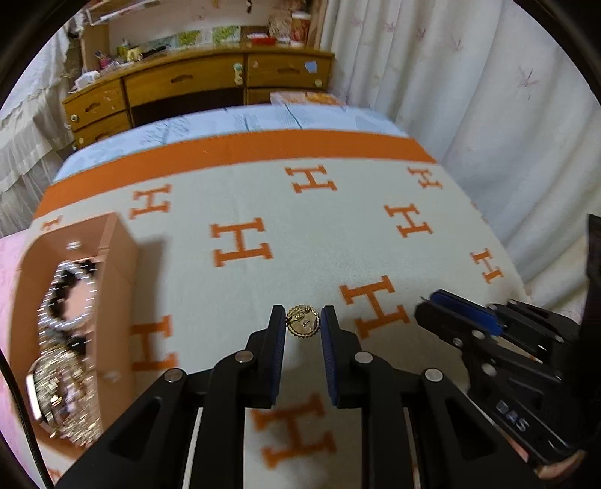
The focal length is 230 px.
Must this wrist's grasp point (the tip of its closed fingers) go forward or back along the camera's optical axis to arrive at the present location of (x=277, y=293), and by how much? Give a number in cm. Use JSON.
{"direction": "forward", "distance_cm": 3.5}

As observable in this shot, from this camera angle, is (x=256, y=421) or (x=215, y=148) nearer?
(x=256, y=421)

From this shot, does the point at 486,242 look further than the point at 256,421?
Yes

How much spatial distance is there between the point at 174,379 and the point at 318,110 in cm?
44.0

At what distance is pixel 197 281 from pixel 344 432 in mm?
149

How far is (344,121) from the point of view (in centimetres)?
34.9

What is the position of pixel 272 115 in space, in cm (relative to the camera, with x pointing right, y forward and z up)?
(-4.5, 33.2, 23.2)

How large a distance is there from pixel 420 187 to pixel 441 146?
0.260 metres

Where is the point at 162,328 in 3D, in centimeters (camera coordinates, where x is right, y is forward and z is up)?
(-9.7, 13.8, -5.2)

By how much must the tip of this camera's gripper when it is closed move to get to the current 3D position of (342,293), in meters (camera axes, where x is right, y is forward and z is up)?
(0.033, 0.041, 0.006)

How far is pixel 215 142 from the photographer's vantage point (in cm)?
26.7

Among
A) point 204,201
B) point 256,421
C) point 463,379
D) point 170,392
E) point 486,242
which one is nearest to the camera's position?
point 170,392

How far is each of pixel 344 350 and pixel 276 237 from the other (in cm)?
12.6

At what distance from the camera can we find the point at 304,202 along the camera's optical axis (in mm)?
220

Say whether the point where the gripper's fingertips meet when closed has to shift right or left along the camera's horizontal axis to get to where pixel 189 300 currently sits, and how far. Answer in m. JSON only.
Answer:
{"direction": "left", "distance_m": 0.079}

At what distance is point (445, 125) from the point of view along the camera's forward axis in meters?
0.375

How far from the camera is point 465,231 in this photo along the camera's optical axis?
0.772 ft

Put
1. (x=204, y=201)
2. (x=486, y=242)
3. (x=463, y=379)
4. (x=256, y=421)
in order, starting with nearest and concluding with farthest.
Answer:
(x=256, y=421) → (x=463, y=379) → (x=204, y=201) → (x=486, y=242)

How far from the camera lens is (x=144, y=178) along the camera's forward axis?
21.8 cm

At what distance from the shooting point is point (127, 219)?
0.602 ft

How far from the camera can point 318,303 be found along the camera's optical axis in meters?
0.165

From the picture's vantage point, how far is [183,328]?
0.463 ft

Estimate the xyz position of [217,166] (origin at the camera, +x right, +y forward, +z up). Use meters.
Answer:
(-0.093, 0.238, 0.101)

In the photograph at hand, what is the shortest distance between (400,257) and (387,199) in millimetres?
77

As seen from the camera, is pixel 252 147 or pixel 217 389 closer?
pixel 217 389

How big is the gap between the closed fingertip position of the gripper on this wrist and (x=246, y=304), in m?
0.046

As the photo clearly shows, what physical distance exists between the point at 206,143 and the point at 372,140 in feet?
0.819
